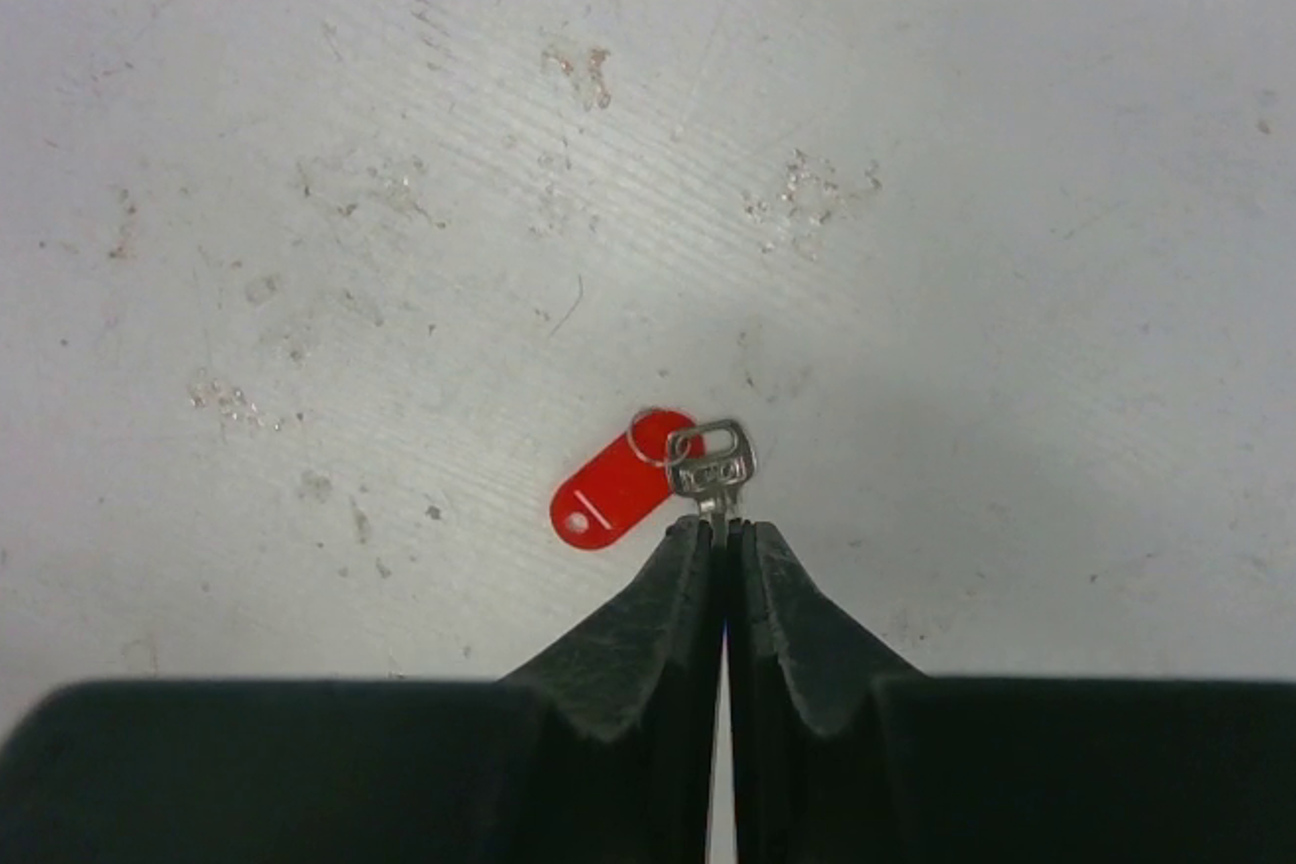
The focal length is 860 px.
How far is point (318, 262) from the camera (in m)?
0.231
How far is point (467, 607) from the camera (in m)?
0.245
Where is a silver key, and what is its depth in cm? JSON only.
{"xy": [708, 475], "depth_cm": 24.2}
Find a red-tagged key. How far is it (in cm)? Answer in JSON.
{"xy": [615, 491], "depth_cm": 24.1}
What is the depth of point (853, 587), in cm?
24.9
